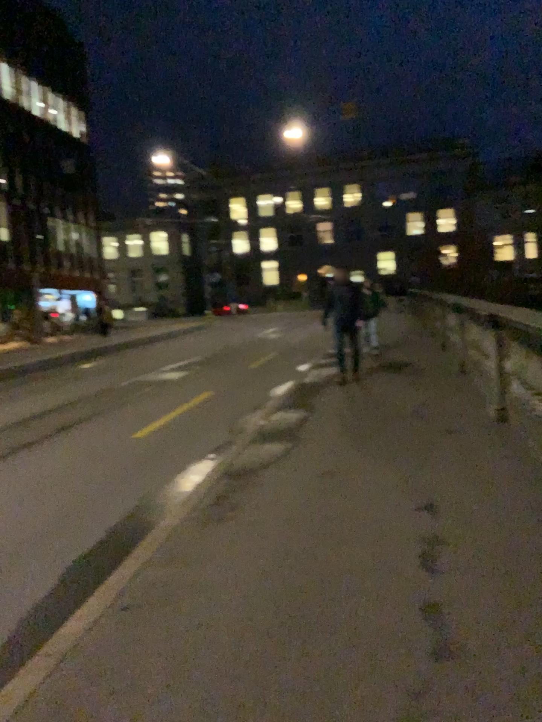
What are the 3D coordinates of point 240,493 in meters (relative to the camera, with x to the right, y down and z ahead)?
(-0.23, 1.10, 4.72)

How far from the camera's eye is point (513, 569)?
298 cm

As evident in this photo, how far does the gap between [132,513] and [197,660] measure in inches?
89.5

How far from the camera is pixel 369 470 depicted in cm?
489

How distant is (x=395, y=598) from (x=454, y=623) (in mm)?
334

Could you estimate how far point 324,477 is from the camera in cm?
490

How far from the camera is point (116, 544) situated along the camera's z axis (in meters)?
4.09

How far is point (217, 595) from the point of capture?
10.1 feet

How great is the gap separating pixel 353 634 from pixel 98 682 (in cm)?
108

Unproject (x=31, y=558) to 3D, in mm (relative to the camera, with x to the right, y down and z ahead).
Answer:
(-1584, 1364, 4020)

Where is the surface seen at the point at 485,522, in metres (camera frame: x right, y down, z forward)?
(1.28, 1.00, 3.58)

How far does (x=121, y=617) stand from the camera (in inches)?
118

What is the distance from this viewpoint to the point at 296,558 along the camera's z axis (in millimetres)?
3410

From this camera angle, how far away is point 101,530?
4.42 m

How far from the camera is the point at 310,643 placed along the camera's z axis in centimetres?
259
